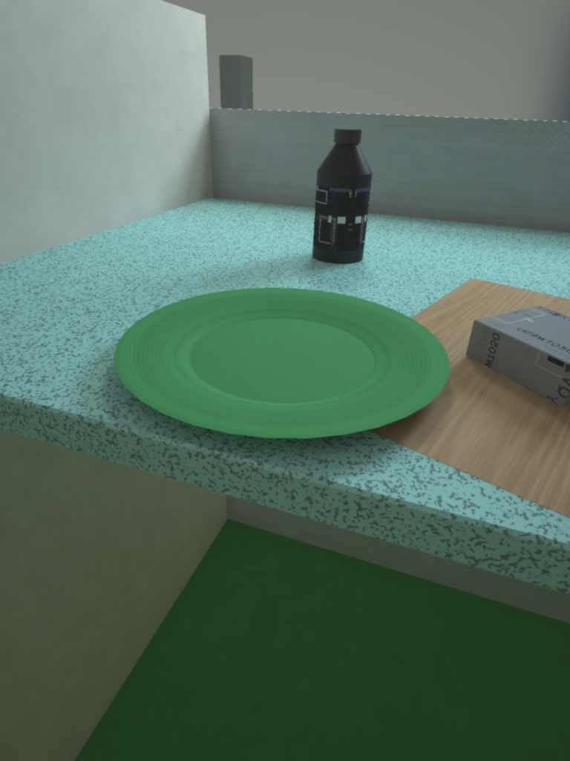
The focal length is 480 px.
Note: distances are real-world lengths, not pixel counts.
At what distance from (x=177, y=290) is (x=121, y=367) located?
188 millimetres

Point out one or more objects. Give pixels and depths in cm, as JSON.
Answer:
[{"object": "bottle", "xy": [342, 201], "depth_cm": 53.4}]

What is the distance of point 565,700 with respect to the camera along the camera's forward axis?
0.987m

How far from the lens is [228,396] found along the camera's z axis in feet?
0.965

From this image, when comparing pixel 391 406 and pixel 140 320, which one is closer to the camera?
pixel 391 406

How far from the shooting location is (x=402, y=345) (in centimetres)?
35.4

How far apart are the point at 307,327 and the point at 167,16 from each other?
0.623 metres

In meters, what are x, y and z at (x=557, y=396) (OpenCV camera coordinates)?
(0.174, 0.010, 0.307)

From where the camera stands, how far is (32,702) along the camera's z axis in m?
0.729

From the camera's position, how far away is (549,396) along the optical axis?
311mm

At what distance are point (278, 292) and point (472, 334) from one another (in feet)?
0.568

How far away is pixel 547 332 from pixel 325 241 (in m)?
0.295

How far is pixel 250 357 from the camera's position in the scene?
1.131 feet

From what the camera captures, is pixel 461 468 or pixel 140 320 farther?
pixel 140 320

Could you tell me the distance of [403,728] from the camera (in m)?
0.933

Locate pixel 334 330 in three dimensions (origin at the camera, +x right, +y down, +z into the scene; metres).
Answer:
(0.040, -0.041, 0.390)

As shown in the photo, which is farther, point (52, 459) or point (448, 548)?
point (52, 459)

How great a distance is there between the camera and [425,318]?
0.429 m
